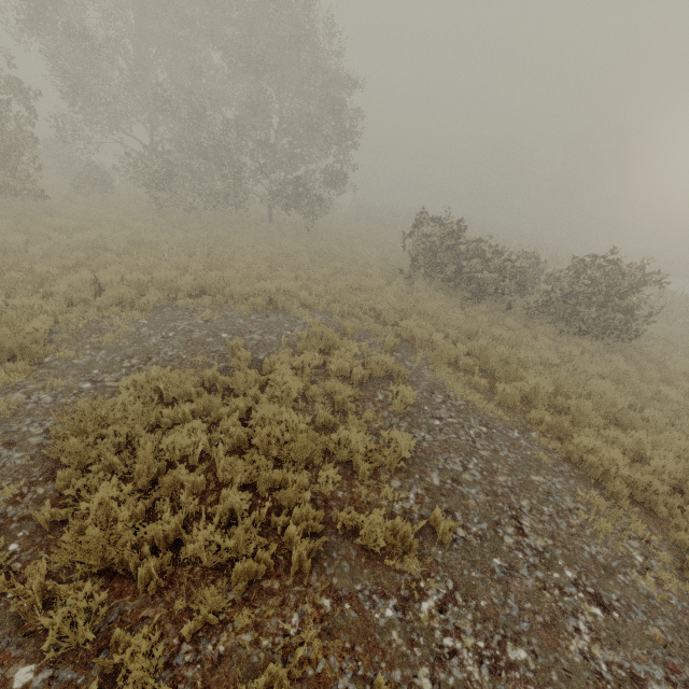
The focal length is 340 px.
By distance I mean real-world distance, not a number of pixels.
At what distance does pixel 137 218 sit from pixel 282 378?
51.9 ft

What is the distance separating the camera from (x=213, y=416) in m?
6.29

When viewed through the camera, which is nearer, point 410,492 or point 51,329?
point 410,492

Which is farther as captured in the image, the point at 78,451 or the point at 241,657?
the point at 78,451

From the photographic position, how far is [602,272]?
43.6 ft

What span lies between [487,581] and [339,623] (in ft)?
6.77

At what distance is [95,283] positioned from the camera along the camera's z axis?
1045 cm

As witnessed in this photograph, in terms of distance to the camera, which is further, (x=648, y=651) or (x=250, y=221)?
(x=250, y=221)

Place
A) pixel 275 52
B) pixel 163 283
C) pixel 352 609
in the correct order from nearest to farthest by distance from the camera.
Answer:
pixel 352 609, pixel 163 283, pixel 275 52

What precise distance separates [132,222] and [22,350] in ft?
39.4

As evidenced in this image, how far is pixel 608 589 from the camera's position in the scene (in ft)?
15.6

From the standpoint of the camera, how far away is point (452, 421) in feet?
25.1

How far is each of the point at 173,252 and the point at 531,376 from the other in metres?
14.2

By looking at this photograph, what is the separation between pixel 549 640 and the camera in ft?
13.3

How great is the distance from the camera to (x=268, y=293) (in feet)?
40.4

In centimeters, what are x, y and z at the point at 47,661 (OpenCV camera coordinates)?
(-273, 292, 317)

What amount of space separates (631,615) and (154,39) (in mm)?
30213

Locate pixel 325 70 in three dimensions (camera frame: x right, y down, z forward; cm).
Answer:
(-105, -1521, 1912)

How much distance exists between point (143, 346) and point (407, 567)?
23.9ft

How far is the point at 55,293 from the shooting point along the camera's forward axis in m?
8.98

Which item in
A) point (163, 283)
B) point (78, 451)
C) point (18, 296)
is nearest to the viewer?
point (78, 451)

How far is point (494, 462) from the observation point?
6.68 m

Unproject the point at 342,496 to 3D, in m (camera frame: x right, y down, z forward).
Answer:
(-0.03, 2.36, 5.35)
